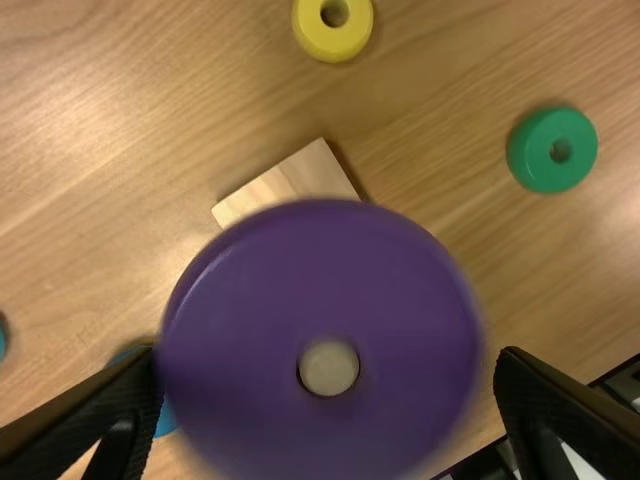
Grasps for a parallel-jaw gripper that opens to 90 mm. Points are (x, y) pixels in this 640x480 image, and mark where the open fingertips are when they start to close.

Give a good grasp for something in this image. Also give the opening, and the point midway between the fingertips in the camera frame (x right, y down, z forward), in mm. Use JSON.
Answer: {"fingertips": [[542, 205], [552, 92]], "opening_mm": 77, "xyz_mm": [156, -61, 270]}

